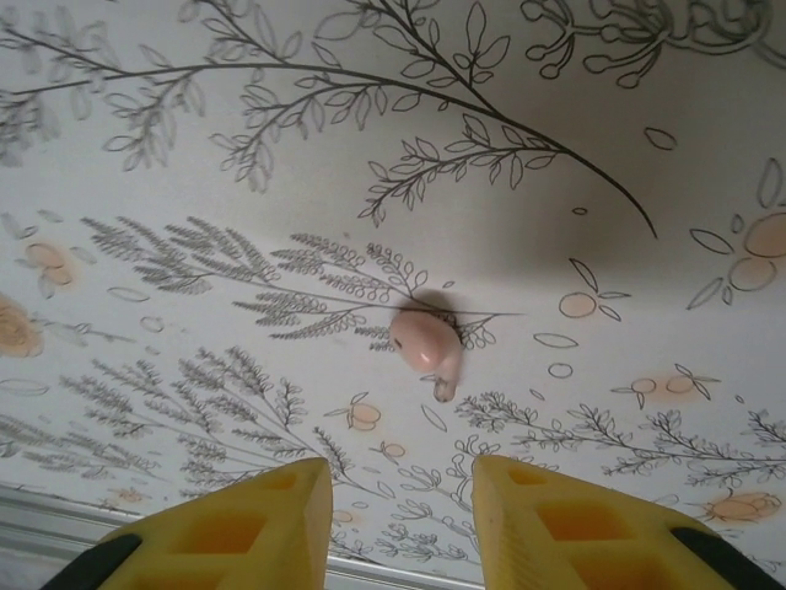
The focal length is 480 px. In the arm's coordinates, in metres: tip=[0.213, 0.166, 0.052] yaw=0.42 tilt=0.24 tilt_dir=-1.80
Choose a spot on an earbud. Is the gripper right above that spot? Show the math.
Earbud: pixel (426, 343)
Going straight down, the gripper lands at: (419, 362)
Gap right in the image: about 0.002 m
Gap up in the image: about 0.005 m
Image right, in the arm's axes = (cos(yaw), sin(yaw)) = (cos(0.42), sin(0.42)) = (0.913, 0.408)
Image up, in the arm's axes = (-sin(yaw), cos(yaw)) = (-0.408, 0.913)
Move = gap right * image right + gap up * image up = 0.002 * (0.913, 0.408) + 0.005 * (-0.408, 0.913) = (0.000, 0.005) m
Goal = tip + move = (0.213, 0.166) + (0.000, 0.005) = (0.213, 0.171) m
Length of the move = sqrt(0.000^2 + 0.005^2) = 0.005 m
Lined up (within 0.02 m)? 0.005 < 0.02, so yes
